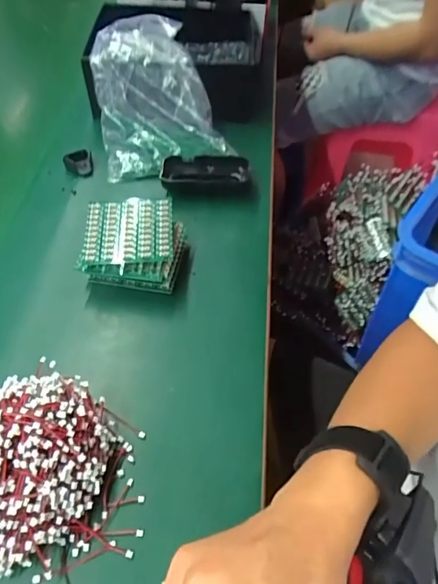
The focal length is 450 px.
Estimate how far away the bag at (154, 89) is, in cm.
58.2
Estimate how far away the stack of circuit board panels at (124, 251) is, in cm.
46.4
